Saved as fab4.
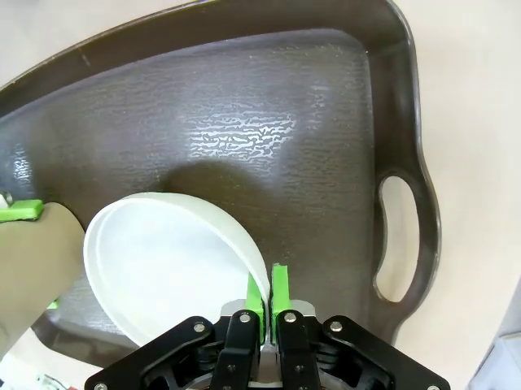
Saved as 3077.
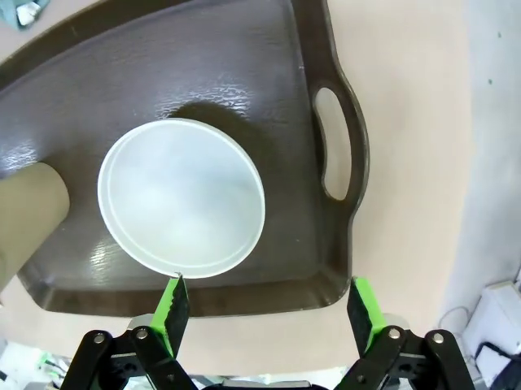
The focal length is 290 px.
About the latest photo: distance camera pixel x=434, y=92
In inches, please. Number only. 7.7
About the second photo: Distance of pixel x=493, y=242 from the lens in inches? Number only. 50.6
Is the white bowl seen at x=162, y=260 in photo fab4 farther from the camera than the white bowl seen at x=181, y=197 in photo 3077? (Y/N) N
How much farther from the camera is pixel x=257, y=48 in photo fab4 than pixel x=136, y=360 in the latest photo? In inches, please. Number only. 2.3
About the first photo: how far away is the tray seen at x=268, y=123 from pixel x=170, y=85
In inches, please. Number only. 2.5
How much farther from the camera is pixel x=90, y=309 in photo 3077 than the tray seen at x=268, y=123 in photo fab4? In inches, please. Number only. 5.2
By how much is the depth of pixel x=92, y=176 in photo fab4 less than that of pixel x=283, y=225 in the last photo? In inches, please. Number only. 2.4
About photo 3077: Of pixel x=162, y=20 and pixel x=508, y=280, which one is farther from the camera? pixel x=508, y=280
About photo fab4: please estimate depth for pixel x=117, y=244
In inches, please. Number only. 6.4
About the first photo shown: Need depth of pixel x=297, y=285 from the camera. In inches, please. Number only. 7.7
